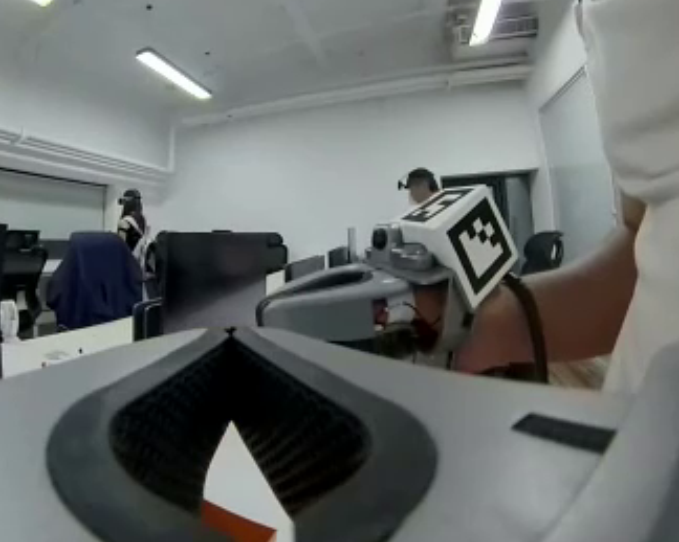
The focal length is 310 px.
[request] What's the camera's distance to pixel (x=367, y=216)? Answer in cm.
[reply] It's 385.5 cm away.
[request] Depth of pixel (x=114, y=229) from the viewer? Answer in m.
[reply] Close to 3.652 m.
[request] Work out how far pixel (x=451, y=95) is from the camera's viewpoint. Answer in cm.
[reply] 363.6 cm.
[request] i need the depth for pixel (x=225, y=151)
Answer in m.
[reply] The camera is 3.964 m from pixel (x=225, y=151).
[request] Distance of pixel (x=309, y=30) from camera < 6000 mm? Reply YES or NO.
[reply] YES.
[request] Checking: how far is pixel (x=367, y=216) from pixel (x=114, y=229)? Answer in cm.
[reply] Straight line: 342.3 cm.
